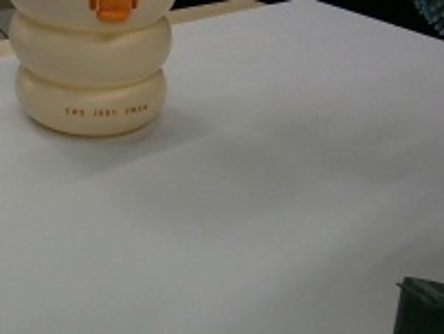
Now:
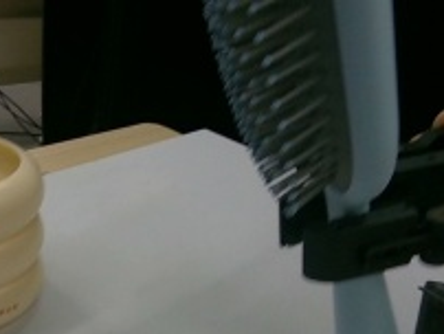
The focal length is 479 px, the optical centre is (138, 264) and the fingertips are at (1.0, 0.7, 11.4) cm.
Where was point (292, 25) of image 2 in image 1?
out of view
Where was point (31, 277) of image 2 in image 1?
[158, 84]
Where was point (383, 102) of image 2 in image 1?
out of view
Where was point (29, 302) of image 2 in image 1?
[156, 110]
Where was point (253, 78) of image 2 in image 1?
out of view
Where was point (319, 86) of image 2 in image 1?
out of view
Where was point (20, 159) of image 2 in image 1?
out of view
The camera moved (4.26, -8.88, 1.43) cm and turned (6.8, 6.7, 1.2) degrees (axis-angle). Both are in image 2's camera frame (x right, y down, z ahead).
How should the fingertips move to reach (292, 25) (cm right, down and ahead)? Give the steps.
Same point in image 1: out of view, so can't triangulate
Estimated depth ≈ 12.3 cm
Right of the camera = (x - centre x) · depth / focal length = (292 - 138) · 12.3 / 479 = 4.0 cm
Down from the camera = (y - centre y) · depth / focal length = (25 - 264) · 12.3 / 479 = -6.1 cm
From the fingertips = (right, down, depth) - fingertips = (4.0, -6.1, 12.3) - (1.0, 0.7, 11.4) = (3.0, -6.8, 0.9) cm
Would closing now pinch that exact spot? no
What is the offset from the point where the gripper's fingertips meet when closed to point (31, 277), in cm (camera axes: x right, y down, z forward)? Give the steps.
Same point in image 1: (158, 84)
Lens distortion: small
Corrected for the turn = (158, 84) rotated by (-6.8, -6.7, -1.2) degrees = (99, 146)
Parallax in y = 146 - 277 = -131 px
Pixels from centre = 146 - 264 = -118 px
Depth = (focal length · move down - pixels from centre · move ahead) / parallax = (479 · (-8.88) - (-118) · 1.43) / (-131) = (-4253.52 - (-168.74)) / (-131) = -4084.78 / (-131) = 31.2 cm
Right of the camera = (x - centre x) · depth / focal length = (31 - 138) · 31.2 / 479 = -7.0 cm
Down from the camera = (y - centre y) · depth / focal length = (277 - 264) · 31.2 / 479 = 0.8 cm
From the fingertips = (right, down, depth) - fingertips = (-7.0, 0.8, 31.2) - (1.0, 0.7, 11.4) = (-8.0, 0.1, 19.8) cm
Would closing now pinch that exact spot? no
